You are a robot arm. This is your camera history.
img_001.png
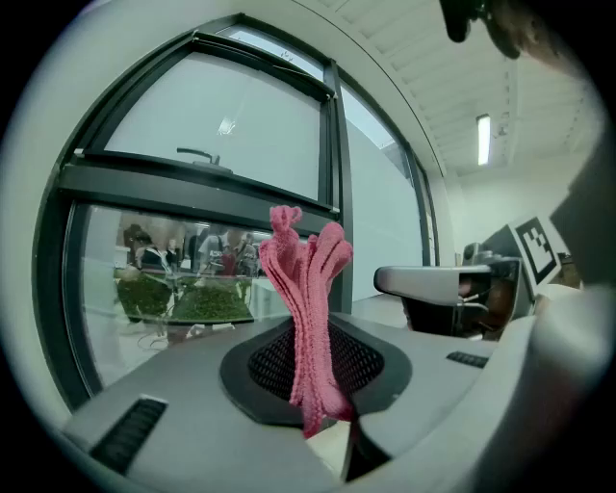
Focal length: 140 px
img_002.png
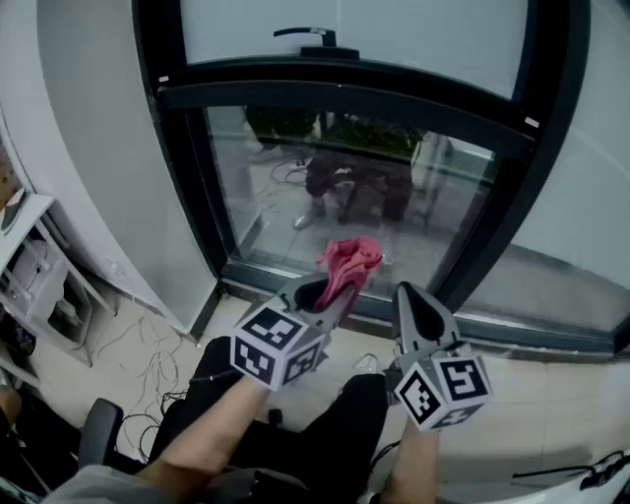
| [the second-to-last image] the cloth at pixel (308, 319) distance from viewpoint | 87 millimeters. |
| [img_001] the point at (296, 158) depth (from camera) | 539 millimeters. |
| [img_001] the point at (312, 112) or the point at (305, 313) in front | The point at (305, 313). |
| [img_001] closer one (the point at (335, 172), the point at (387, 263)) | The point at (335, 172). |
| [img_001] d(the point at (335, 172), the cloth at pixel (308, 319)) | 566 millimeters. |
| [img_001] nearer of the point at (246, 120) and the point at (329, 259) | The point at (329, 259). |
